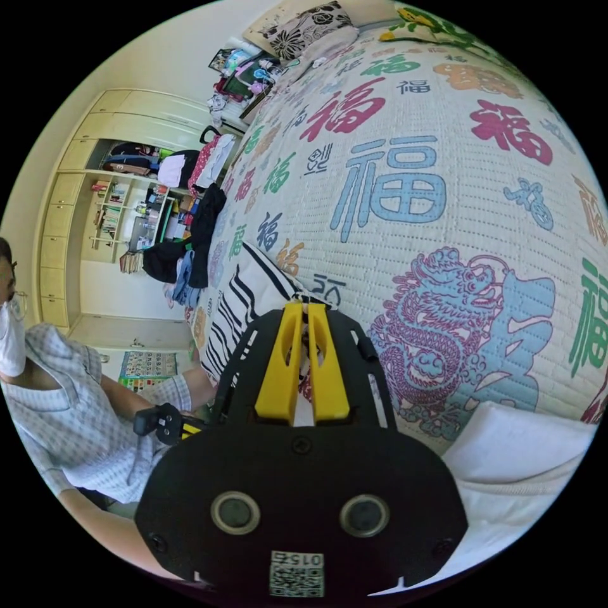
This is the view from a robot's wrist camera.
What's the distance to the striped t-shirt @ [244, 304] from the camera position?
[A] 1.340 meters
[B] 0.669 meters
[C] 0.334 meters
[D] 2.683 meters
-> C
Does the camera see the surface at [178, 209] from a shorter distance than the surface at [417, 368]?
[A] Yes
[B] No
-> B
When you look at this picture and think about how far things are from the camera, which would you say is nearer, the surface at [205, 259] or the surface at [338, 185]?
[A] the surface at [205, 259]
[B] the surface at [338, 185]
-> B
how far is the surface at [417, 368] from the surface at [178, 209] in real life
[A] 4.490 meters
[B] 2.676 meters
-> B
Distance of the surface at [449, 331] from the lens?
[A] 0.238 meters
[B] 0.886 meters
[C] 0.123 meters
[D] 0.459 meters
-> C
